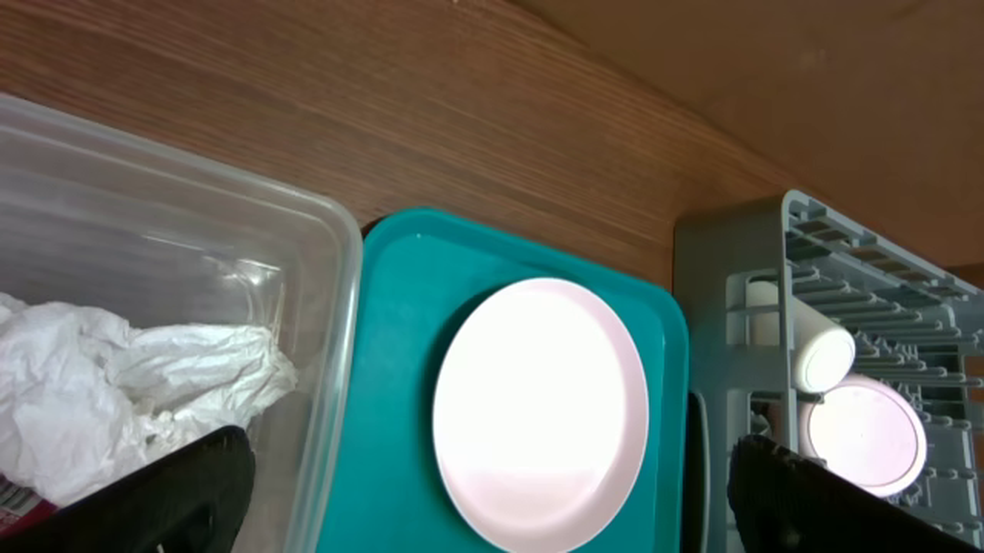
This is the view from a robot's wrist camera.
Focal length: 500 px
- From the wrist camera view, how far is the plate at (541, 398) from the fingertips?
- Distance from the fingertips to the plate at (541, 398): 28.0 centimetres.
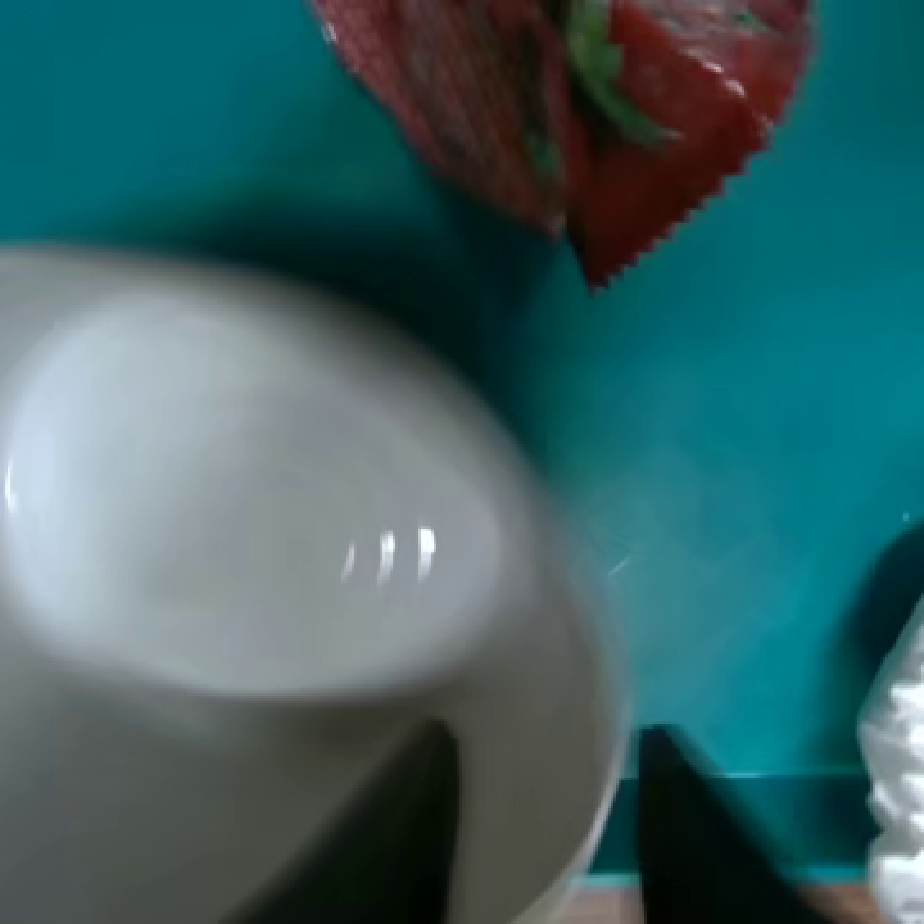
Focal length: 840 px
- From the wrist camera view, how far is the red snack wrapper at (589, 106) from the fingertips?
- Distance from the fingertips to the red snack wrapper at (589, 106): 6.9 centimetres.
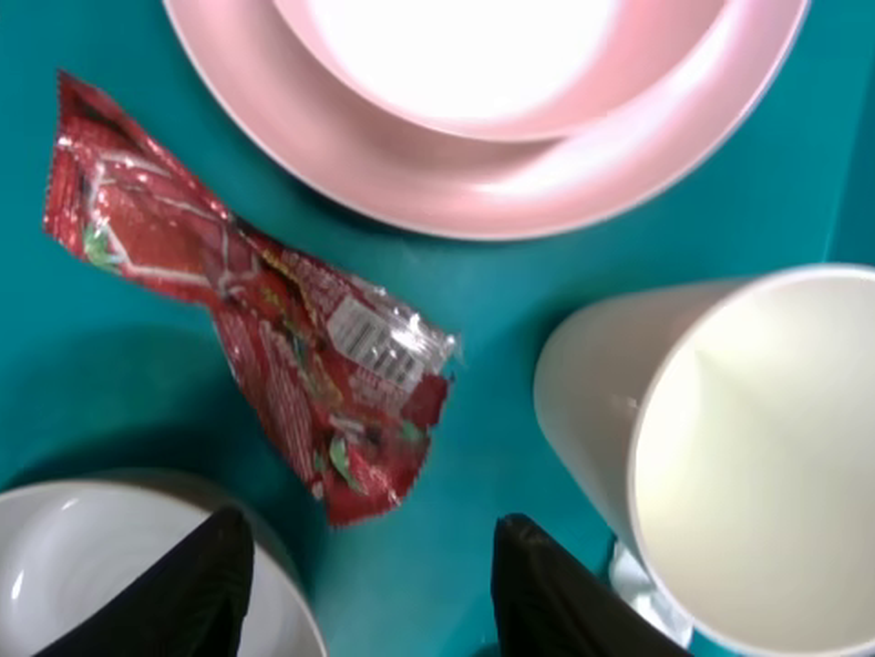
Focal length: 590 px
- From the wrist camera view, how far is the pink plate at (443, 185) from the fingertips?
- Distance from the fingertips to the pink plate at (443, 185): 11.1 centimetres.
